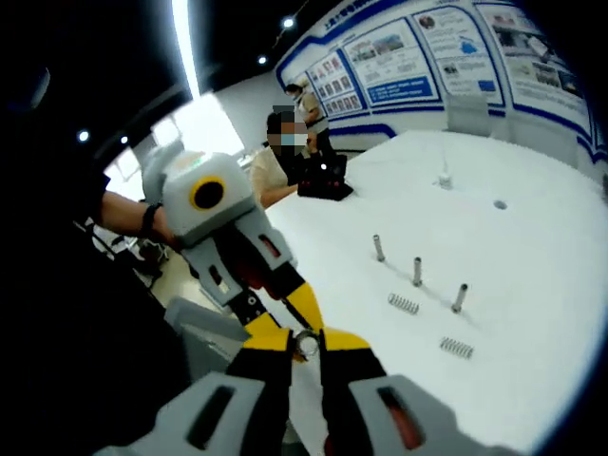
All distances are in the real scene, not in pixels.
The distance of pixel 245,136 from pixel 348,200 is about 415.8 cm.
From the lens, pixel 426,101 is about 154.6 cm away.
The distance between the camera and pixel 342,183 comes out to 59.3 cm.
Comparing pixel 348,200 with pixel 245,136, the object at greater depth is pixel 245,136.
Pixel 426,137 and pixel 426,101 sit about 142.9 cm from each other.
Relative to the camera, pixel 380,294 sits at a depth of 30.5 cm.
From the camera, pixel 256,106 is more distant than pixel 426,137 by 290.3 cm.
